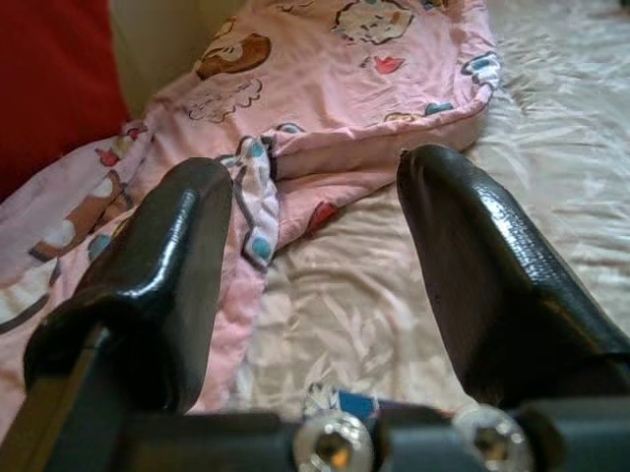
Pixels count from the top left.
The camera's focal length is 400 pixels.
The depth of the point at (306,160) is 54.3 cm.
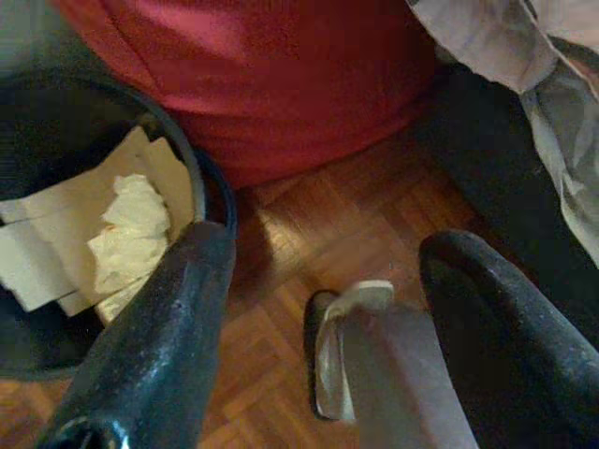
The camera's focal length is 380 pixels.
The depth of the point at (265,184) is 62.2 cm.
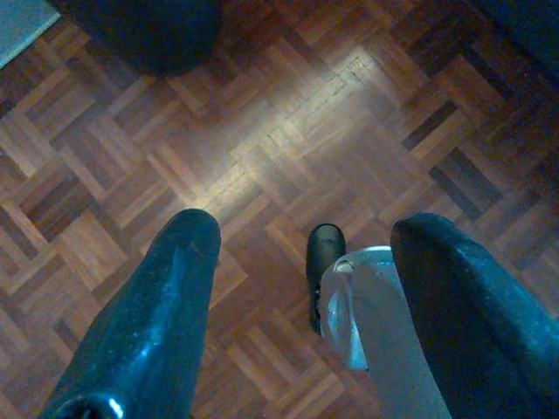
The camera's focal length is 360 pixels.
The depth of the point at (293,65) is 65.9 cm.
